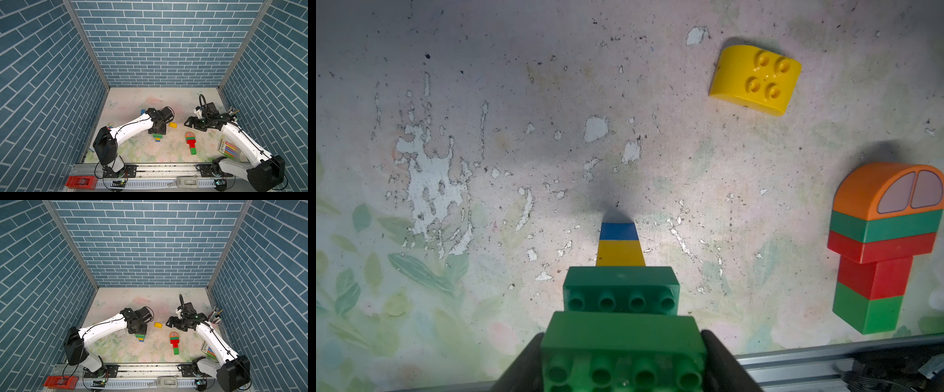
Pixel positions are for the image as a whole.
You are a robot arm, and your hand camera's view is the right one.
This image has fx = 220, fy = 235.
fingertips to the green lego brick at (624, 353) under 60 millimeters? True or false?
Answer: True
